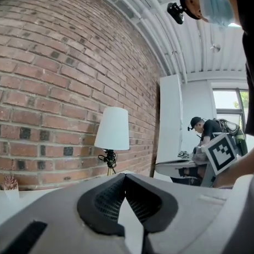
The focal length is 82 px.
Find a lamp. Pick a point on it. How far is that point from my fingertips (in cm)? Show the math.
Where the fingertips would meet: at (131, 172), depth ~ 11.0 cm
Lamp: at (112, 129), depth ~ 32.2 cm
Ahead = object depth - fingertip depth = 32.2 - 11.0 = 21.2 cm
Right of the fingertips ~ -5.7 cm
Down from the fingertips ~ -7.0 cm
Total distance = sqrt(ahead**2 + right**2 + down**2) = sqrt(21.2**2 + (-5.7)**2 + (-7.0)**2) = 23.0 cm
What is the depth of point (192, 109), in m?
1.796
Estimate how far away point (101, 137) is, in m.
0.321
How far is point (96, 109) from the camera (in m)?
0.415
